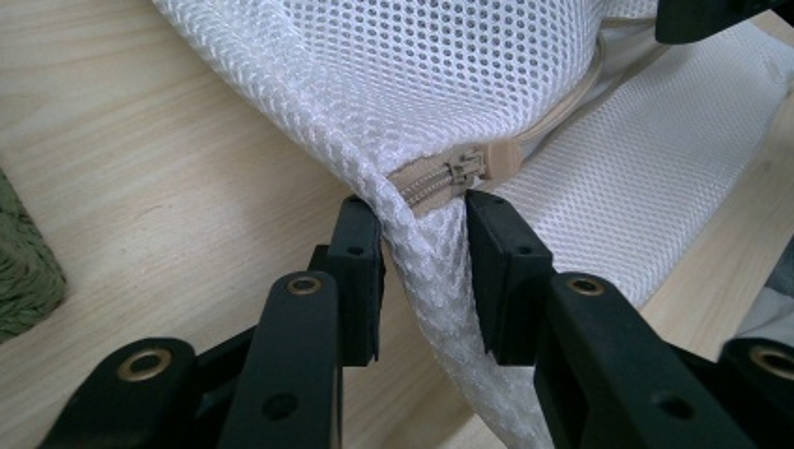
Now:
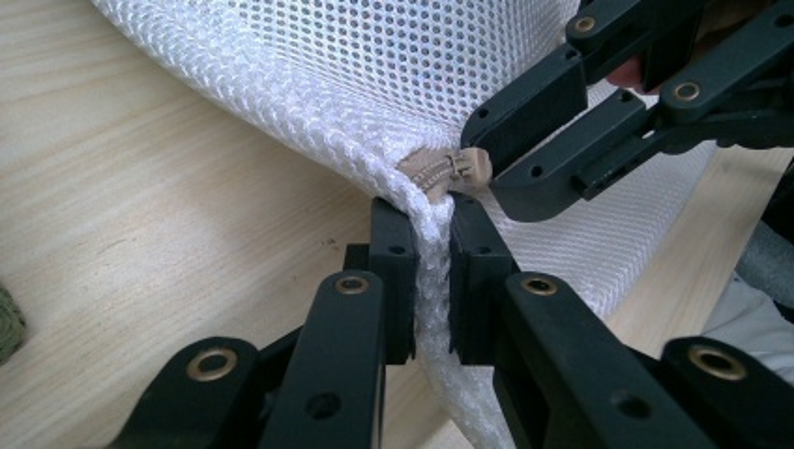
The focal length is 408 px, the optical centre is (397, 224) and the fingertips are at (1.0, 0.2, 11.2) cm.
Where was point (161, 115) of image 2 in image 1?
[199, 85]
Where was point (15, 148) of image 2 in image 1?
[58, 111]
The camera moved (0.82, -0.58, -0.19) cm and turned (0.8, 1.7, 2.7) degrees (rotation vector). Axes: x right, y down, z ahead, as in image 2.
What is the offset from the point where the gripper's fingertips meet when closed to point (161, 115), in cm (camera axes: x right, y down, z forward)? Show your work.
Same point in image 1: (199, 85)
Lens distortion: small
Without the rotation = (199, 85) rotated by (-0.8, -1.7, -2.7) degrees = (178, 99)
Parallax in x = 178 − 161 = 17 px
Pixels from centre = 178 − 397 = -219 px
Depth = (focal length × move right − pixels from centre × move ahead) / parallax = (408 × 0.82 − (-219) × (-0.19)) / 17 = (334.56 − 41.61) / 17 = 292.95 / 17 = 17.2 cm
Right of the camera = (x − centre x) × depth / focal length = (161 − 397) × 17.2 / 408 = -9.9 cm
Down from the camera = (y − centre y) × depth / focal length = (115 − 224) × 17.2 / 408 = -4.6 cm
Offset = (right, down, depth) − fingertips = (-9.9, -4.6, 17.2) − (1.0, 0.2, 11.2) = (-10.9, -4.8, 6.0) cm
Between the fingers? no
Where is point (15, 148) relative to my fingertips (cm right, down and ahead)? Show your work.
Same point in image 1: (58, 111)
Lens distortion: small
Without the rotation = (58, 111) rotated by (-0.8, -1.7, -2.7) degrees = (33, 131)
Parallax in x = 33 − 15 = 18 px
Pixels from centre = 33 − 397 = -364 px
Depth = (focal length × move right − pixels from centre × move ahead) / parallax = (408 × 0.82 − (-364) × (-0.19)) / 18 = (334.56 − 69.16) / 18 = 265.4 / 18 = 14.7 cm
Right of the camera = (x − centre x) × depth / focal length = (15 − 397) × 14.7 / 408 = -13.8 cm
Down from the camera = (y − centre y) × depth / focal length = (148 − 224) × 14.7 / 408 = -2.7 cm
Offset = (right, down, depth) − fingertips = (-13.8, -2.7, 14.7) − (1.0, 0.2, 11.2) = (-14.8, -2.9, 3.5) cm
Between the fingers? no
